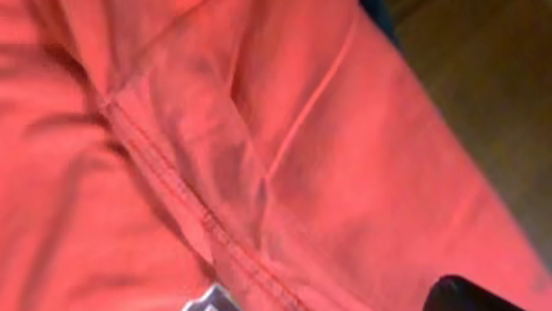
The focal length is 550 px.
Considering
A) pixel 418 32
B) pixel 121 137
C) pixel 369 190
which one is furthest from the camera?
pixel 418 32

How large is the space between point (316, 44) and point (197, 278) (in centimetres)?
11.5

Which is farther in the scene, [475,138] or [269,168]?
[475,138]

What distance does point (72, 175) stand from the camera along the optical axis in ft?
0.77

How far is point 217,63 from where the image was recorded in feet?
0.74

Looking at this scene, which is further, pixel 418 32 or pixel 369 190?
pixel 418 32

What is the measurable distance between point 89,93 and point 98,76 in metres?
0.02

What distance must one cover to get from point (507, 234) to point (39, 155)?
217mm

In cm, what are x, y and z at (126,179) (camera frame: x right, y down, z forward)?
(-6.7, 1.1, 24.0)

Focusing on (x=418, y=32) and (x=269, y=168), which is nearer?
(x=269, y=168)

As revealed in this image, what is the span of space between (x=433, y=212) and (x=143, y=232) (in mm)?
131

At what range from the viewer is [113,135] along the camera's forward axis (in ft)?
0.79

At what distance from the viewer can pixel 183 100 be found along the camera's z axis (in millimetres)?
221

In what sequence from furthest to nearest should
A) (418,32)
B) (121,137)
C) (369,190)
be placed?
(418,32), (369,190), (121,137)

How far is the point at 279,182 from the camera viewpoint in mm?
235

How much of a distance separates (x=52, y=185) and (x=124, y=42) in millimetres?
72

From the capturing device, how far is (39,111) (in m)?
0.23

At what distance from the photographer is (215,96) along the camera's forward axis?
0.23 meters

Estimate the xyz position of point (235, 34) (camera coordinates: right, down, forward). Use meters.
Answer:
(-0.017, -0.051, 0.230)

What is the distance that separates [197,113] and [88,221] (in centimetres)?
6.9

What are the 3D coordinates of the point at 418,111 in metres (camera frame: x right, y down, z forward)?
(0.065, -0.021, 0.270)

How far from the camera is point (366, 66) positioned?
25.7 centimetres

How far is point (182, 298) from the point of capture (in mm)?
241
